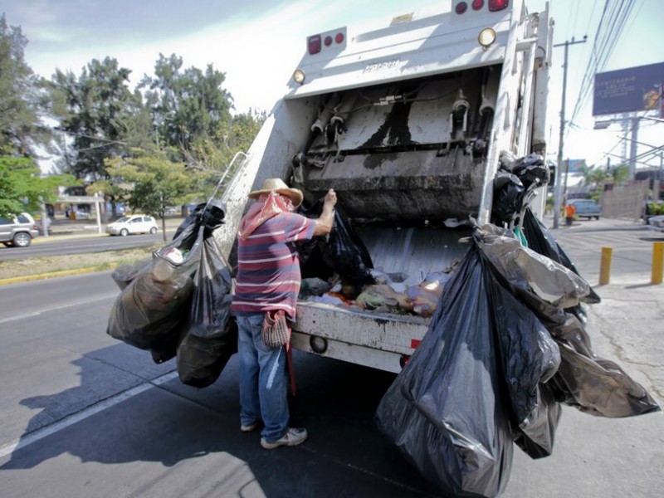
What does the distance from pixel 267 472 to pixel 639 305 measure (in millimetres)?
5478

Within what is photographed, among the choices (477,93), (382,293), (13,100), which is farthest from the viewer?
(13,100)

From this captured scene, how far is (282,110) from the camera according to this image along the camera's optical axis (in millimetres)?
3523

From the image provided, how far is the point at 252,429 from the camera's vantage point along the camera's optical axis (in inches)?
109

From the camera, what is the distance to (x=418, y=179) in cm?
329

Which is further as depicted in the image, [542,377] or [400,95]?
[400,95]

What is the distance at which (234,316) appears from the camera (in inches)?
107

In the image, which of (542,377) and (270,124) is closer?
(542,377)

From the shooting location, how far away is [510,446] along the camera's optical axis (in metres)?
1.79

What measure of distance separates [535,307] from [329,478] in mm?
1362

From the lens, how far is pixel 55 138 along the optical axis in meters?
30.7

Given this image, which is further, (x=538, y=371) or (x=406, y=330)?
(x=406, y=330)

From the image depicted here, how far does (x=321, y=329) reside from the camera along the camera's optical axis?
2506 mm

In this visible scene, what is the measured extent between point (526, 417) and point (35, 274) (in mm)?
10838

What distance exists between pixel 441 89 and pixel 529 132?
3.12 ft

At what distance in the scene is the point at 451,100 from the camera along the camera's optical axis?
3.46 m

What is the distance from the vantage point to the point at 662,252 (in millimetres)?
6758

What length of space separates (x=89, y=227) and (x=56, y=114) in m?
8.33

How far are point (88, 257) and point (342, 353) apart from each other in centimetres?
1276

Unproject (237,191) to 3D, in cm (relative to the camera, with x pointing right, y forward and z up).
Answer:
(-69, 320, 42)

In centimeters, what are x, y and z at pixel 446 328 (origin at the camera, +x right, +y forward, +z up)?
(50, 191, -35)

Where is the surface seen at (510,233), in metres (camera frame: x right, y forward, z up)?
(0.85, 2.10, 0.07)

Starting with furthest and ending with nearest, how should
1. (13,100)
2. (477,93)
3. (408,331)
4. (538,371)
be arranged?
(13,100), (477,93), (408,331), (538,371)
